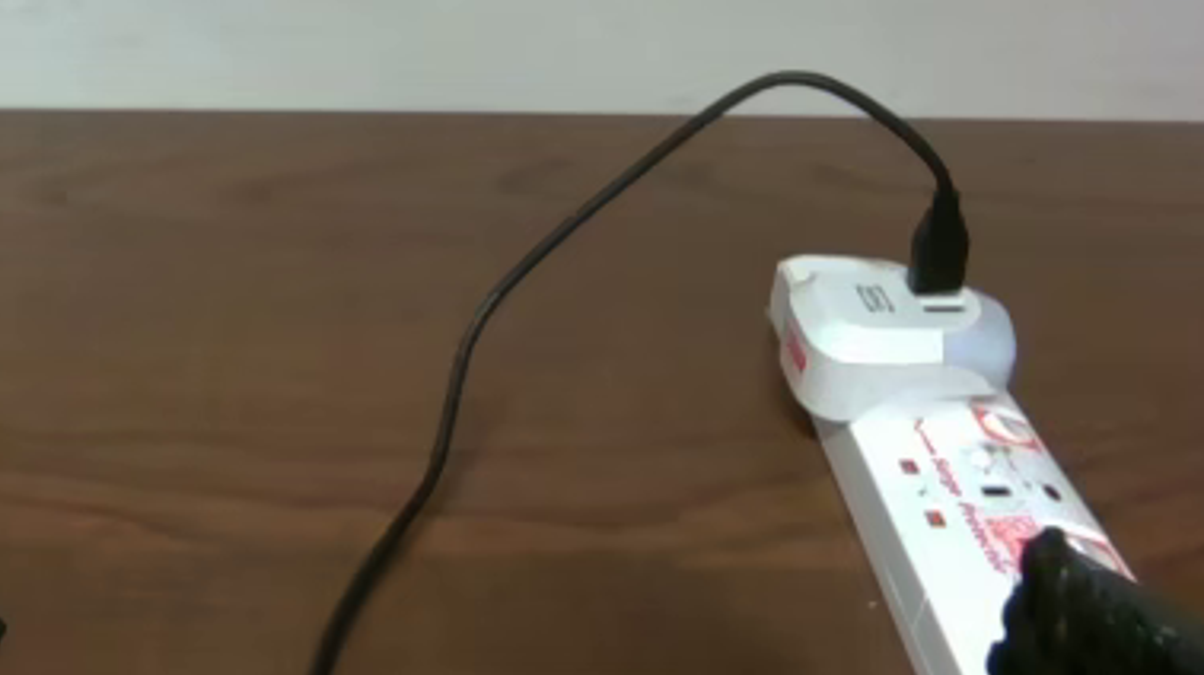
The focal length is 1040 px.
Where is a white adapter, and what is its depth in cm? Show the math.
Pixel: (896, 358)
Opposite edges: (858, 526), (1042, 446)
Size in pixels = √((1042 - 858)² + (526 - 446)²) = 201 px
Physical size ≈ 6.0 cm
Depth = focal length · physical size / size in pixels = 1040 · 6.0 / 201 = 31.0 cm
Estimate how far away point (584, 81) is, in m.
0.61
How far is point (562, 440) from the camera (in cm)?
36.4
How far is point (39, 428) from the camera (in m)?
0.37
